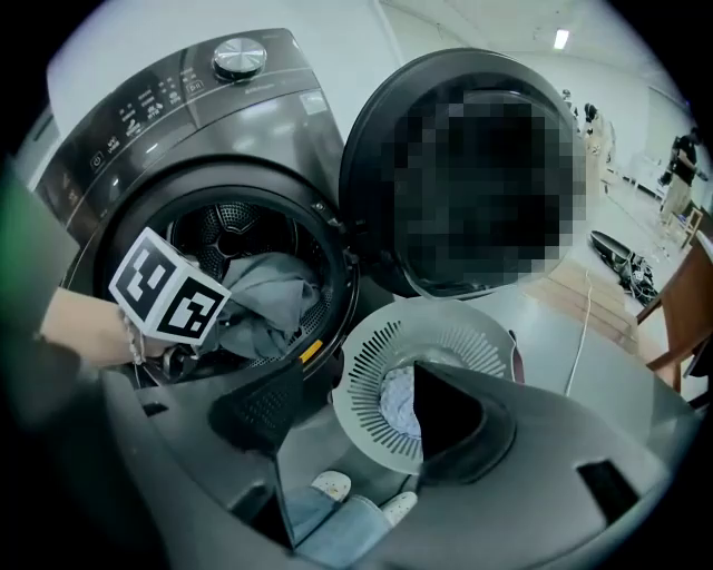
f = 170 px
point-to-point distance the basket at pixel [373, 383]–the point at [221, 302]:
47 centimeters
camera depth of the basket at pixel [373, 383]:
46 centimeters
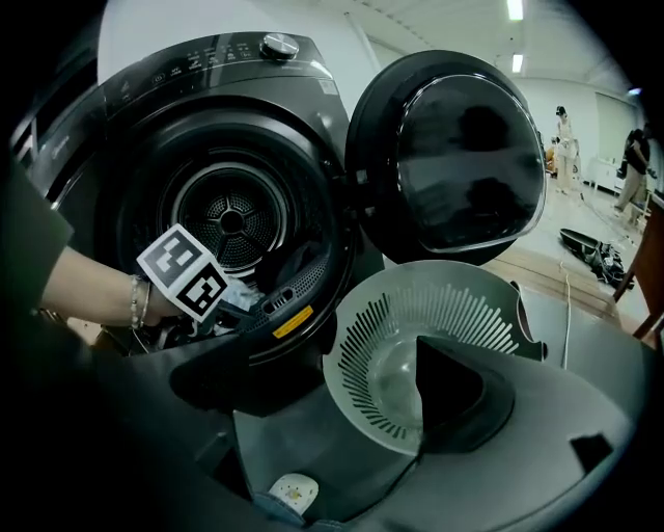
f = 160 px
point-to-point distance the yellow sticker at pixel [293, 322]–the point at [343, 290]:
14 centimeters
camera depth of the point at [394, 309]:
39 centimeters
